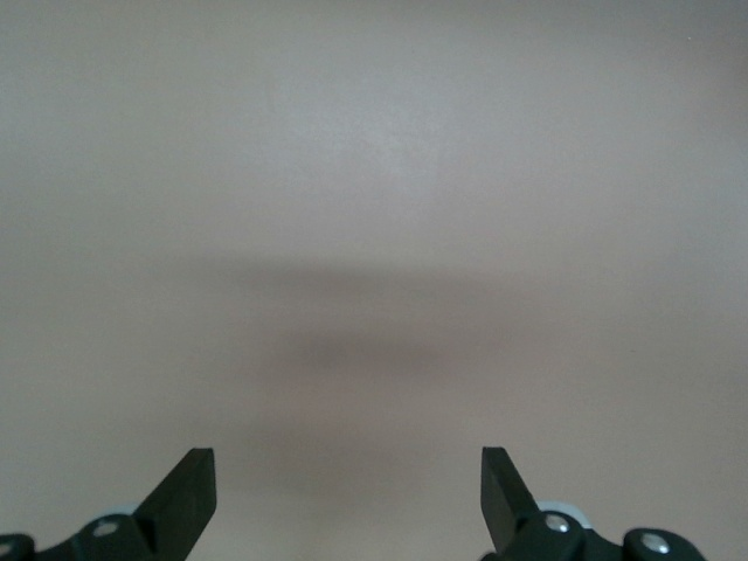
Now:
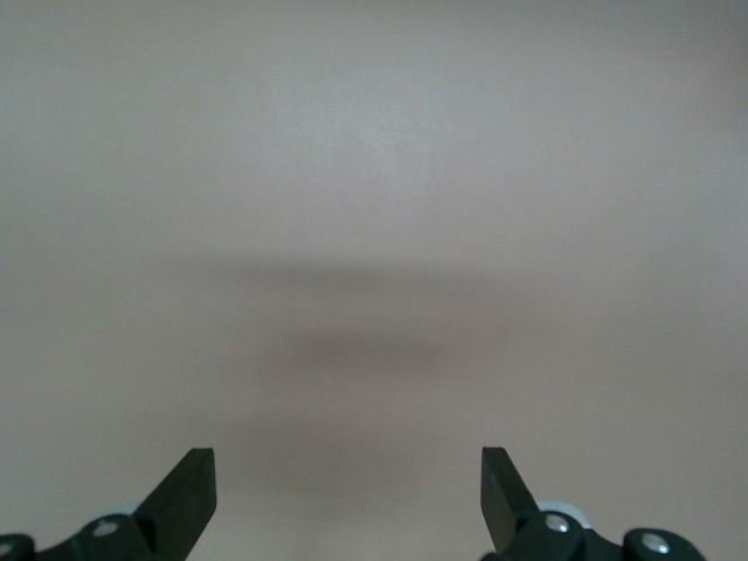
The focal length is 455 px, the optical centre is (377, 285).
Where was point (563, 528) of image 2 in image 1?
on the gripper
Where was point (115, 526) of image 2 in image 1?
on the gripper
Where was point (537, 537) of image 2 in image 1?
on the gripper
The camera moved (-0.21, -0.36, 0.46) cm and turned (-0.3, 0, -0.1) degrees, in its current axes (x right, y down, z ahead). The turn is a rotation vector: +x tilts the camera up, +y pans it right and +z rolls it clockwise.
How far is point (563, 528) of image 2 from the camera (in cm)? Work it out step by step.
In image 1: it moves with the camera, so can't triangulate
Depth: about 10.4 cm
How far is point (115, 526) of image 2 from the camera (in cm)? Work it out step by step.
In image 1: it moves with the camera, so can't triangulate
Depth: about 10.5 cm
